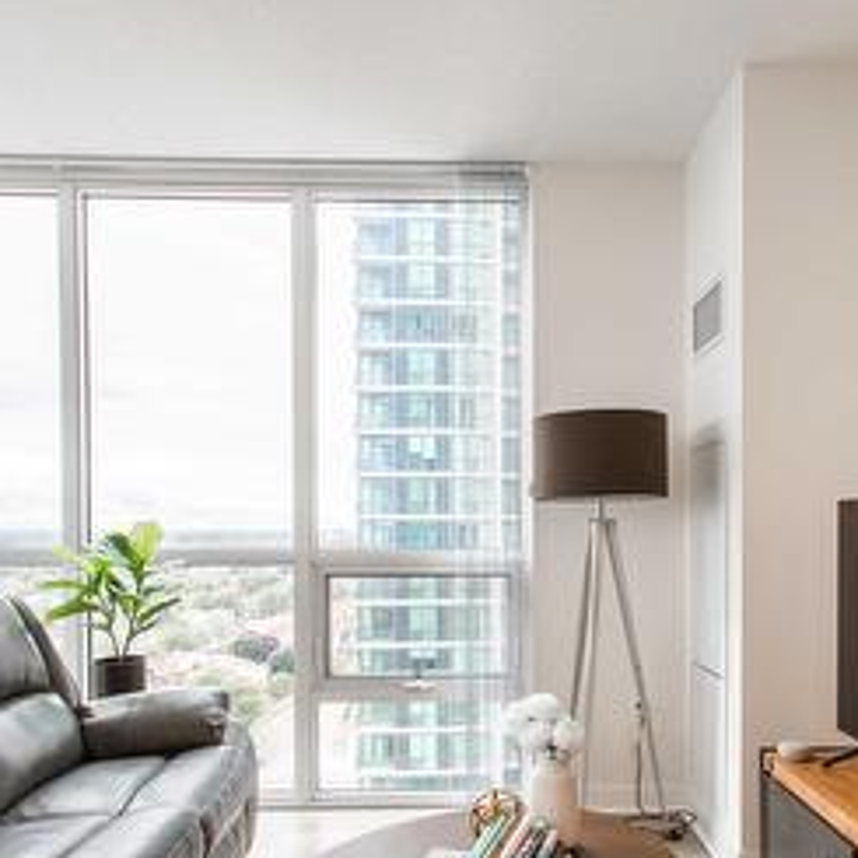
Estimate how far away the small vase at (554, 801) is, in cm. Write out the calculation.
Opposite edges: (556, 758), (572, 845)
True span ≈ 21.1 cm
Span in pixels = √((572 - 556)² + (845 - 758)²) = 88 px
Focal length ≈ 800 px
Distance = focal length × true span / span in pixels = 800 × 21.1 / 88 = 191.8 cm
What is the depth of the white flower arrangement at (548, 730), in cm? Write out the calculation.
Opposite edges: (503, 732), (584, 732)
True span ≈ 19.5 cm
Span in pixels = 584 - 503 = 81 px
Distance = focal length × true span / span in pixels = 800 × 19.5 / 81 = 192.6 cm
